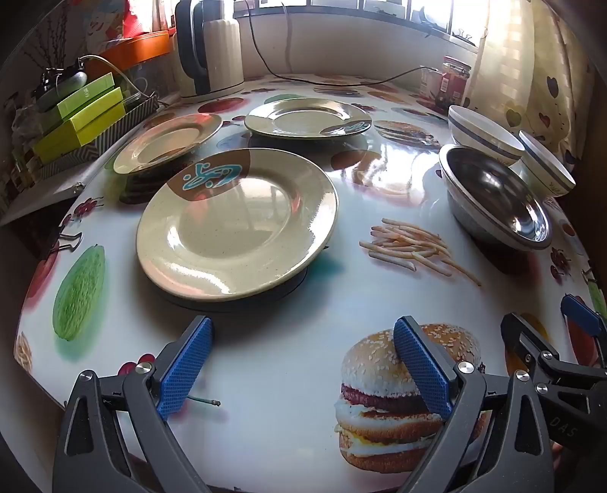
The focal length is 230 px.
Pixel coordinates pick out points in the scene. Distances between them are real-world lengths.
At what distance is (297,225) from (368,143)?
0.16 meters

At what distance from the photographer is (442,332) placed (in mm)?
113

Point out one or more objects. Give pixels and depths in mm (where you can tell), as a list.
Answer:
- steel bowl [497, 197]: 175 mm
- tray [134, 117]: 333 mm
- kettle [213, 49]
- red-lidded jar [453, 82]: 314 mm

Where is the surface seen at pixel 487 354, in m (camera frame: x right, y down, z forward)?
(0.116, 0.062, 0.101)

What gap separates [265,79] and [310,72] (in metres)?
0.14

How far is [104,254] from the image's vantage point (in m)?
0.15

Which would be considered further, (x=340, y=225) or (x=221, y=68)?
(x=221, y=68)

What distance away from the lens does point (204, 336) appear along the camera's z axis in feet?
0.33

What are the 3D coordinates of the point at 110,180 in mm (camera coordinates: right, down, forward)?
(-249, -96, 215)

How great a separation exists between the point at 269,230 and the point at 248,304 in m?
0.05

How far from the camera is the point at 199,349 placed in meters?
0.09

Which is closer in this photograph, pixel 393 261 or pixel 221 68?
pixel 393 261

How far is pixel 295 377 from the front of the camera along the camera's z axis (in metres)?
0.10

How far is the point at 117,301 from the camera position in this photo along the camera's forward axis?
0.12 metres

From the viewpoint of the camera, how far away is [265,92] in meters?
0.37

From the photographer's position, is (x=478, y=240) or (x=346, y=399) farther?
(x=478, y=240)

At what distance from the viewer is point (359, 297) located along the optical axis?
0.13 metres

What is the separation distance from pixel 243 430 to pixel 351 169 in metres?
0.21
